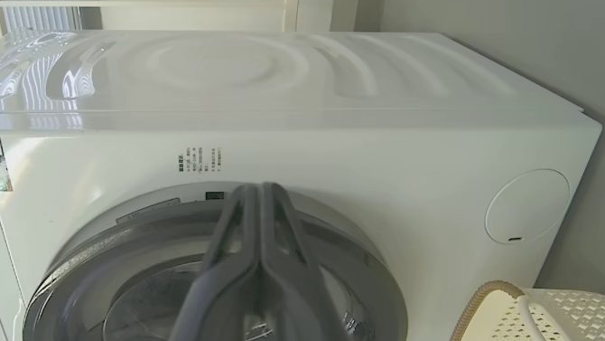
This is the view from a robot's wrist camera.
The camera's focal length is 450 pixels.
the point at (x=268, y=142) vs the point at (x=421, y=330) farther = the point at (x=421, y=330)
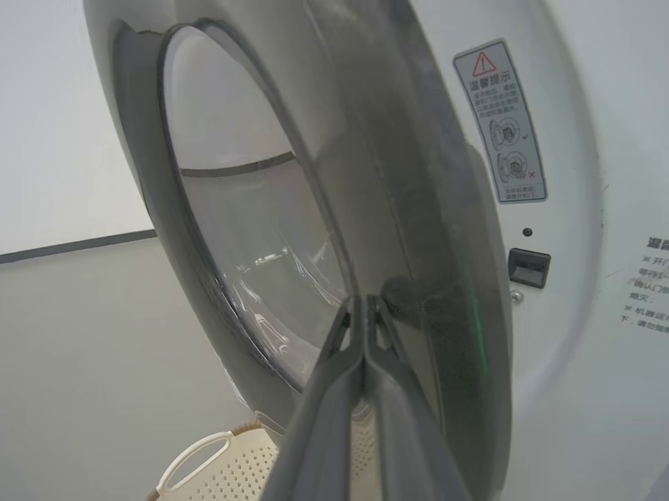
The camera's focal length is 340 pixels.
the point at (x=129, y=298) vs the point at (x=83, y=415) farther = the point at (x=129, y=298)
